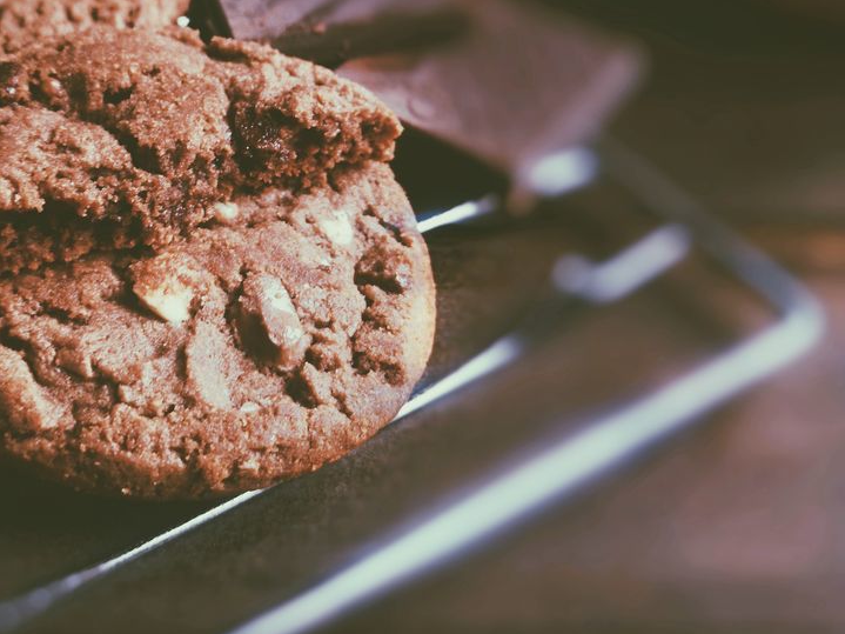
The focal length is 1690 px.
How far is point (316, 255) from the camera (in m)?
0.20
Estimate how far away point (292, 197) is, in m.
0.20
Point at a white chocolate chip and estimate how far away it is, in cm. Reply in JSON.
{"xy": [270, 320], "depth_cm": 19.7}
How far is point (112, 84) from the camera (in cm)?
19.5
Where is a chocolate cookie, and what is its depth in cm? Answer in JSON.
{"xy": [105, 148], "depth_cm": 19.3}
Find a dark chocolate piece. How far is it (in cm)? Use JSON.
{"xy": [456, 78], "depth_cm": 25.0}
